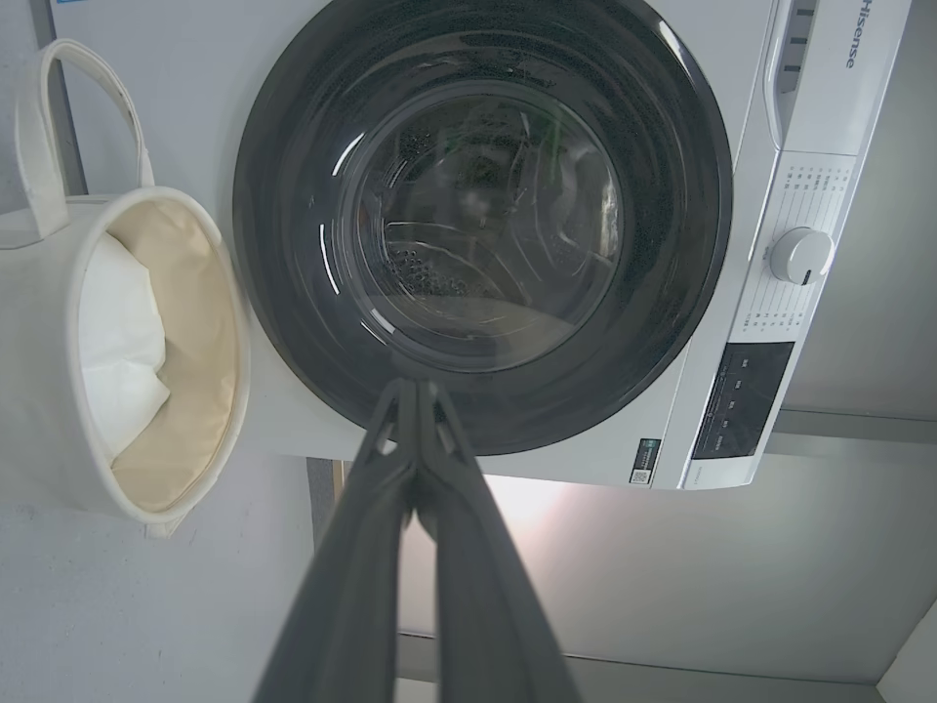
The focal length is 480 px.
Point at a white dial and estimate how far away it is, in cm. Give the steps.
Position in the image: (801, 256)
Opposite edges: (771, 247), (826, 263)
Size in pixels = sqrt((826 - 771)**2 + (263 - 247)**2) = 57 px
Physical size ~ 5.0 cm
Depth = focal length * physical size / size in pixels = 480 * 5.0 / 57 = 42.1 cm
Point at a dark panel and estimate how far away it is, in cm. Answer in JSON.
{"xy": [743, 399], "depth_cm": 51.8}
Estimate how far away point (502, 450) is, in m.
0.535
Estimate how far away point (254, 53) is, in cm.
45.0
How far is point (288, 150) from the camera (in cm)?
45.0
